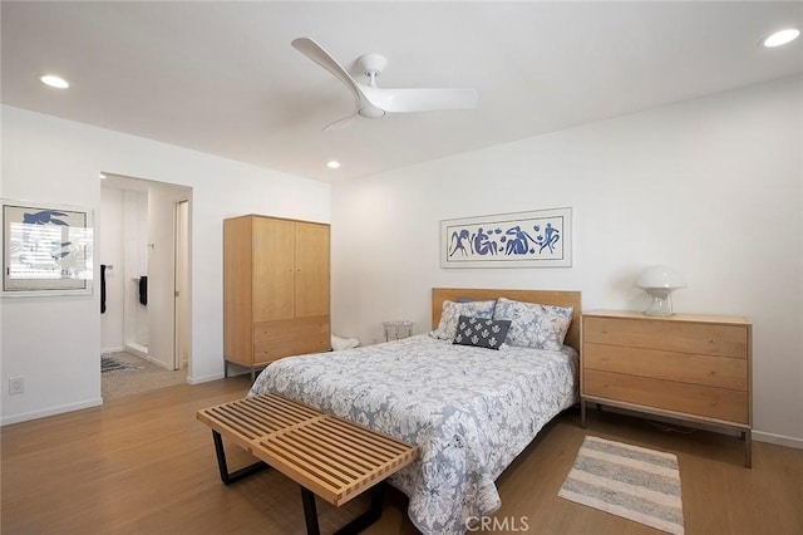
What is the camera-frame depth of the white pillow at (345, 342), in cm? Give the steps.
Edges: (330, 342), (360, 344)
True size across the view ≈ 38.0 cm
Apparent size = √((360 - 330)² + (344 - 342)²) = 30 px
Focal length ≈ 380 px
Depth = focal length × true size / apparent size = 380 × 38.0 / 30 = 481.3 cm
